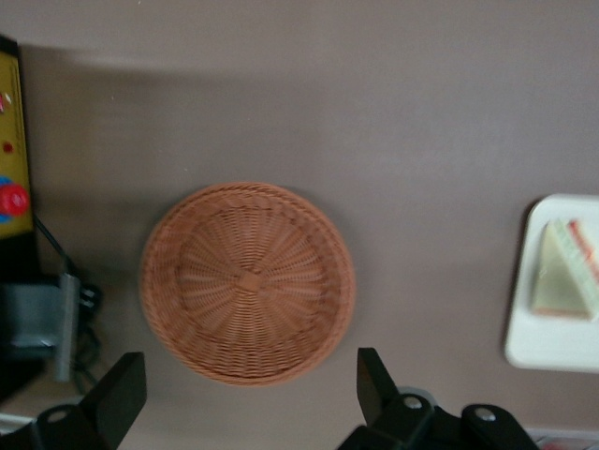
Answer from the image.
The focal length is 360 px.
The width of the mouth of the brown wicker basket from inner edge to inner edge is 27.6cm.
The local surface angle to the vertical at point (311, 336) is 41 deg.
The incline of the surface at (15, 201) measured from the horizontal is 77 deg.
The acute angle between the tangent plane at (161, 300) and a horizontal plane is 57 deg.
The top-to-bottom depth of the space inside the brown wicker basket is 4.3cm.
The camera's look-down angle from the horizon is 80 deg.
